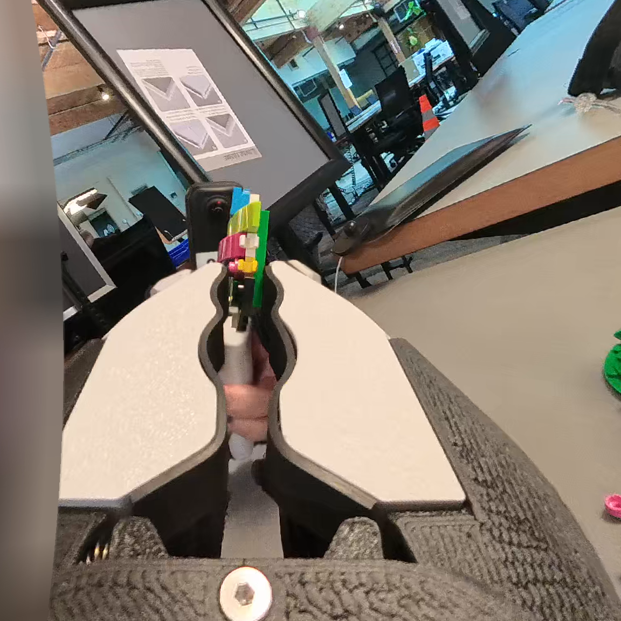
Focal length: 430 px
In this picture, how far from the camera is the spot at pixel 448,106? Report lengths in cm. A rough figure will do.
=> 464 cm.
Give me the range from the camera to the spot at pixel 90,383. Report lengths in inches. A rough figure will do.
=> 3 in.
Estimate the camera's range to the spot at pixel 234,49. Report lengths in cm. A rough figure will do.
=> 51 cm.
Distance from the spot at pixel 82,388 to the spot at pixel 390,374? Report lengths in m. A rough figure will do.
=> 0.06 m.
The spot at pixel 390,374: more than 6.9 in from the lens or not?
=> No.
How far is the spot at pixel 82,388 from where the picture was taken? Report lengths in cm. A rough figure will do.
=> 8 cm.
